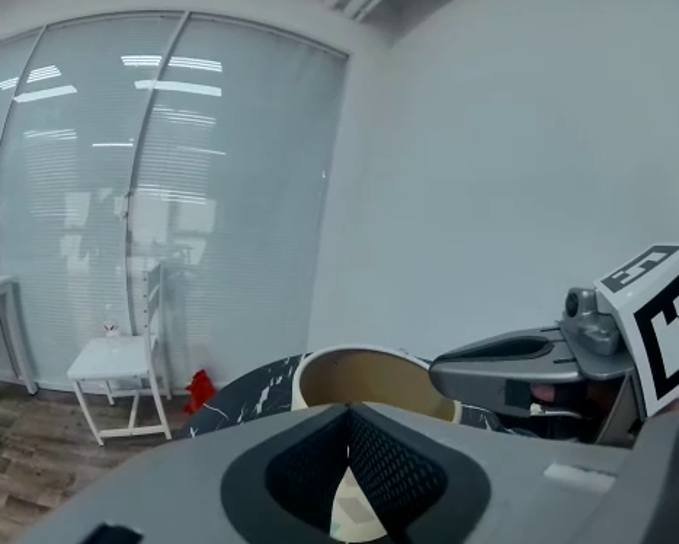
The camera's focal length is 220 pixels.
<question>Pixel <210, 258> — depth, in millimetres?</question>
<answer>1107 mm</answer>
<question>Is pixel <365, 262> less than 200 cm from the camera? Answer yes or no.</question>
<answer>yes</answer>
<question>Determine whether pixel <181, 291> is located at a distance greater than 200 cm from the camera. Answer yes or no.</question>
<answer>no</answer>
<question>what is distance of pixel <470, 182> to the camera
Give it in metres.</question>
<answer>0.741 m</answer>
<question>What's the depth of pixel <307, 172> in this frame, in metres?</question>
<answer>1.255 m</answer>
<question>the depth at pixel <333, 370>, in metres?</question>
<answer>0.280 m</answer>
